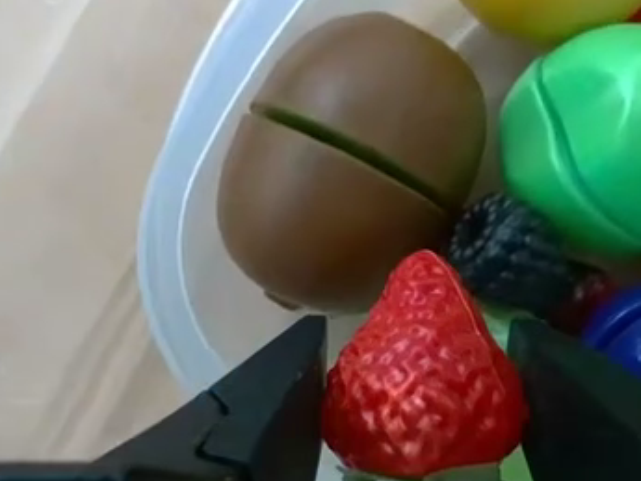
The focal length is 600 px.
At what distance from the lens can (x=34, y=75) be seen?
0.570 ft

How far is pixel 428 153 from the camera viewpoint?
0.391ft

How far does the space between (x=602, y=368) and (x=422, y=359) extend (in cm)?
2.5

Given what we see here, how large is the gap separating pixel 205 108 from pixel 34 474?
0.474 feet

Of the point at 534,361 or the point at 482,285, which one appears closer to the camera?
the point at 534,361

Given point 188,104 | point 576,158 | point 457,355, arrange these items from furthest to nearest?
point 188,104 → point 576,158 → point 457,355

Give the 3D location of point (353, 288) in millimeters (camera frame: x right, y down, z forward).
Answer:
(7, 10, 126)

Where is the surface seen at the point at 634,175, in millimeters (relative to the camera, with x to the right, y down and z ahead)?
(61, -13, 111)

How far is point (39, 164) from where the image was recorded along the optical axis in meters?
0.18

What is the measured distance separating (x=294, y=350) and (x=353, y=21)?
75 millimetres

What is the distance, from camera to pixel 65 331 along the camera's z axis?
17.9 cm

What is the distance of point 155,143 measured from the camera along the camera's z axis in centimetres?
17.2

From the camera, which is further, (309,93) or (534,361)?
(309,93)

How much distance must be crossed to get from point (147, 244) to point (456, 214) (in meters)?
0.09

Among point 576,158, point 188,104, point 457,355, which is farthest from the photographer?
point 188,104

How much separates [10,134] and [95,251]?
0.131 feet

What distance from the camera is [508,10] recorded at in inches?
5.09

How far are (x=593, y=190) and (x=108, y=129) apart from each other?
0.13 meters

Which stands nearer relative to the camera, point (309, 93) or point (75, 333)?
point (309, 93)

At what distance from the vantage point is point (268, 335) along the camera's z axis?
17.3 cm

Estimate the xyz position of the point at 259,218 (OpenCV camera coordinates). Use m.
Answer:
(-0.012, -0.005, 0.123)

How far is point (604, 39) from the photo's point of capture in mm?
117

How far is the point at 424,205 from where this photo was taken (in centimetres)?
12.1
